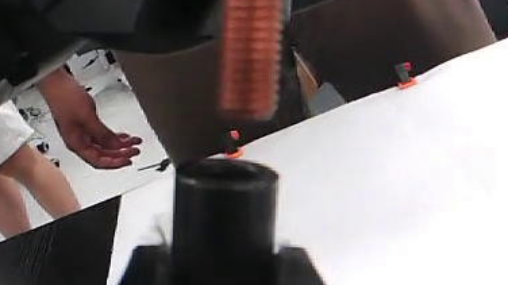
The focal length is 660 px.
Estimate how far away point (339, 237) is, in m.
0.49
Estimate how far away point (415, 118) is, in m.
0.62
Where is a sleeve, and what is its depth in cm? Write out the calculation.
Location: (220, 228)
Edges: (170, 267), (274, 270)
Size in pixels = √((274 − 170)² + (270 − 267)²) = 104 px
Real size ≈ 1.7 cm
Distance = focal length × real size ÷ size in pixels = 660 × 1.7 ÷ 104 = 10.8 cm
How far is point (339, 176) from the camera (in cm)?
57.8
